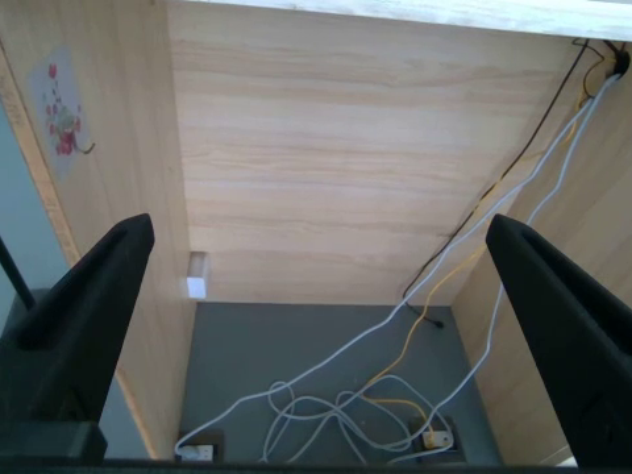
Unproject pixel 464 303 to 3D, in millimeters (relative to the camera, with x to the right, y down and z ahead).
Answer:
(388, 178, 1201)

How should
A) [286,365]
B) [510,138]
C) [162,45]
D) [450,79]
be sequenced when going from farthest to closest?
[286,365] > [510,138] > [450,79] > [162,45]

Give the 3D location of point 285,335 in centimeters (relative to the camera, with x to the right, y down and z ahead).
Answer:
(-7.9, 25.2, 113.0)

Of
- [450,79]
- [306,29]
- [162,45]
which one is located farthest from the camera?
[450,79]

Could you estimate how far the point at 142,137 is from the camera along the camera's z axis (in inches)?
20.93

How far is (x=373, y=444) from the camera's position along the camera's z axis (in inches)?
39.34

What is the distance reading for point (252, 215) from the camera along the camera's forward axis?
38.14 inches

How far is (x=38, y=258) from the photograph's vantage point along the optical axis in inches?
51.74

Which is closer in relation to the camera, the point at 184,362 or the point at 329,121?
the point at 329,121

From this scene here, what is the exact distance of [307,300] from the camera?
3.944ft

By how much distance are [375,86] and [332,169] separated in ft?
0.606

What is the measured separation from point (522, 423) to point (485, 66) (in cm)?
72.6

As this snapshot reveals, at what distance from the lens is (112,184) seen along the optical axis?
41.4 centimetres

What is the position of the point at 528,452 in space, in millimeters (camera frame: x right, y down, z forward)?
(439, 447, 951)

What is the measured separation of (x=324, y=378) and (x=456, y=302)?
1.387 ft

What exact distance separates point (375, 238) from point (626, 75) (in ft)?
1.759

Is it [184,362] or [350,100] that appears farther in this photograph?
[184,362]

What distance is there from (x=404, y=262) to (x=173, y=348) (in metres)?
0.592

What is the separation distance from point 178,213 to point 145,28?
1.216 ft

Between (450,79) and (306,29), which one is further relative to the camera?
(450,79)

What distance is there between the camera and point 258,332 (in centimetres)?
112.1

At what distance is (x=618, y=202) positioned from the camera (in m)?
0.769

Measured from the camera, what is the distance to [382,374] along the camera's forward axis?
3.610 feet
